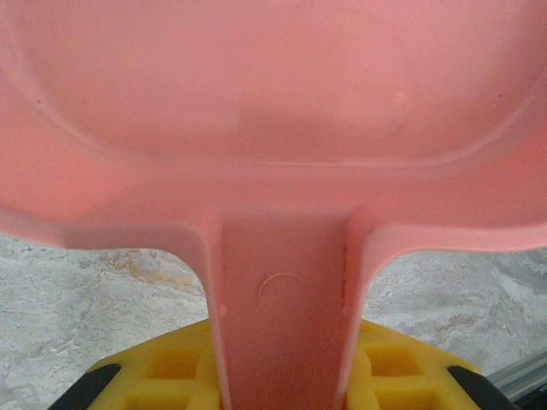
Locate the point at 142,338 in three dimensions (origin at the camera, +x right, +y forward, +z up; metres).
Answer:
(-0.104, 0.256, -0.102)

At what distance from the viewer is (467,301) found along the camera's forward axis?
1.406 feet

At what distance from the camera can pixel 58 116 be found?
7.5 centimetres

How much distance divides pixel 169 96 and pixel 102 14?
0.021 m

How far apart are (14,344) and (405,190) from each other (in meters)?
0.271

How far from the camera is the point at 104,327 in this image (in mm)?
245

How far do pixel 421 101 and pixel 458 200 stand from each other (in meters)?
0.026

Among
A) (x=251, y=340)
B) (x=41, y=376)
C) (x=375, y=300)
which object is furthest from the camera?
(x=375, y=300)

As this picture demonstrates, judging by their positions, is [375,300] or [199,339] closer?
[199,339]

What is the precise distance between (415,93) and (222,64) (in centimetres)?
4.4

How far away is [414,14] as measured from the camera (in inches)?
2.79

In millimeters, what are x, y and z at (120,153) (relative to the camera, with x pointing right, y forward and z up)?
(-36, 77, 12)

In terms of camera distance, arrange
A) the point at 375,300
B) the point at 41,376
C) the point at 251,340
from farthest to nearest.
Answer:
the point at 375,300 > the point at 41,376 > the point at 251,340

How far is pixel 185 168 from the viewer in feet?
0.248

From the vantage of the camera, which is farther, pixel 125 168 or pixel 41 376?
pixel 41 376

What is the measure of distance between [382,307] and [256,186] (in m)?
0.341

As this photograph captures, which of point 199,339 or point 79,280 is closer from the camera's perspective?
point 199,339

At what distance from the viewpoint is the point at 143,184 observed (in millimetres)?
69

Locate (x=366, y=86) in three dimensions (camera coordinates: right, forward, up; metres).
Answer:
(0.020, 0.076, 0.027)

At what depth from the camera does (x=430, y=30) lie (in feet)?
0.236

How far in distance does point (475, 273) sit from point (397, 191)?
45.4 cm

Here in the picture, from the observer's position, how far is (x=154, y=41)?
2.88 inches

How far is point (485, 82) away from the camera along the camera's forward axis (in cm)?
7.4
